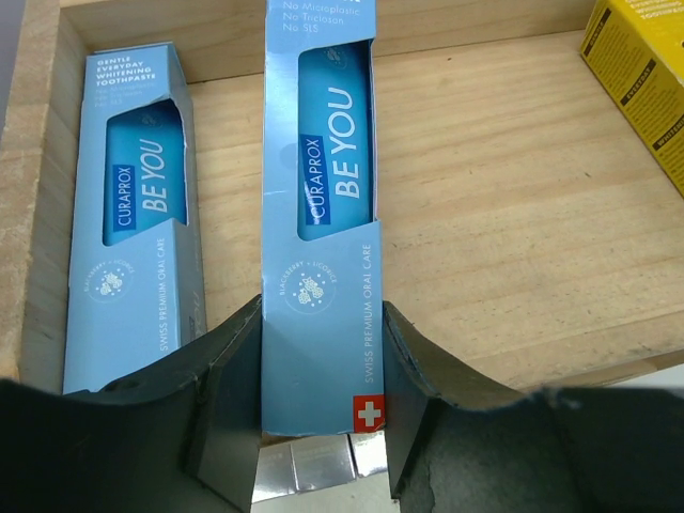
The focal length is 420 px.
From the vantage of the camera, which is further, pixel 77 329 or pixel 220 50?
pixel 220 50

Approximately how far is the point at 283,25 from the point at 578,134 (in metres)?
0.159

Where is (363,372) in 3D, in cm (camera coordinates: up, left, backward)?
(-3.2, -0.7, -12.2)

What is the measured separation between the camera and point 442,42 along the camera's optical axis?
233 mm

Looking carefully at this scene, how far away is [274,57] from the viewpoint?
0.132m

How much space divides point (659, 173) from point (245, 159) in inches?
7.86

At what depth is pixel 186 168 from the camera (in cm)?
18.3

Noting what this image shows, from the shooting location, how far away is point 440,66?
0.231 m

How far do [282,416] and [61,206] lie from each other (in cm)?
10.8

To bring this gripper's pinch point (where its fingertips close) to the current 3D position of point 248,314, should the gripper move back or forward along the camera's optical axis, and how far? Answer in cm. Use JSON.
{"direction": "back", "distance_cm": 2.5}

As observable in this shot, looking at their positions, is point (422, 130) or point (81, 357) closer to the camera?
point (81, 357)

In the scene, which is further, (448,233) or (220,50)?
(220,50)

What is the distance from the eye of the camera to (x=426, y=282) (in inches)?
6.91

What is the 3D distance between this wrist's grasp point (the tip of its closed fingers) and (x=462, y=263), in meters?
0.067

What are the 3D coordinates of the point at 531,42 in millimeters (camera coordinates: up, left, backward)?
(126, -110, -239)

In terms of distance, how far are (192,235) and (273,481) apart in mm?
211

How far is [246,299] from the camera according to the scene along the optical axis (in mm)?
172

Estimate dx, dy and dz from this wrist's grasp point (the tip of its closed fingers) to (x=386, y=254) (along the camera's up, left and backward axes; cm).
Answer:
(2.0, -2.5, -3.2)

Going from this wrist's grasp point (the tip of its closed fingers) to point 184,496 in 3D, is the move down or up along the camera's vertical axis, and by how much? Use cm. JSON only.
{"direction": "down", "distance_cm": 2.4}

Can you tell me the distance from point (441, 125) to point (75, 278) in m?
0.175

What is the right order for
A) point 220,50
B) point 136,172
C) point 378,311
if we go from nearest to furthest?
point 378,311
point 136,172
point 220,50

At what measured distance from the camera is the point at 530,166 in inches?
7.94

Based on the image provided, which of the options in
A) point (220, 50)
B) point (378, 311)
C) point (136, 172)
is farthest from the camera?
point (220, 50)

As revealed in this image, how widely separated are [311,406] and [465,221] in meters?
0.112

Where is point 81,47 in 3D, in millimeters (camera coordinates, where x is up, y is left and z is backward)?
(97, 117, -188)

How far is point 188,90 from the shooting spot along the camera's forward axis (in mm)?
217

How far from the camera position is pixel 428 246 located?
18.3 cm
